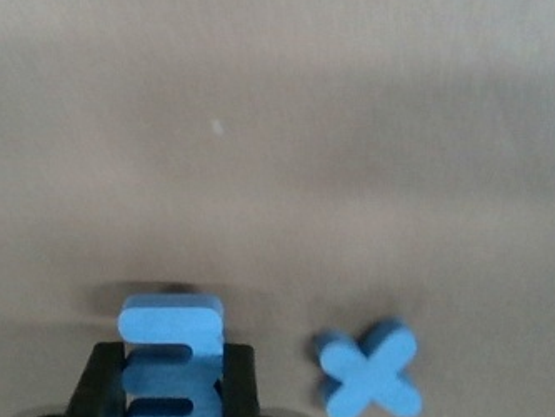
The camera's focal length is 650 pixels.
What's the camera's distance to pixel x=257, y=412? (Unit: m) Format: JSON Answer: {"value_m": 0.132}
the depth at the light blue letter located at x=170, y=369? (Unit: m) Format: JSON Answer: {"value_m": 0.146}
what depth is pixel x=540, y=65 at
(Unit: m) Format: JSON Answer: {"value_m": 0.158}
What's the depth to pixel x=454, y=24? (Unit: m) Format: JSON Answer: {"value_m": 0.153}
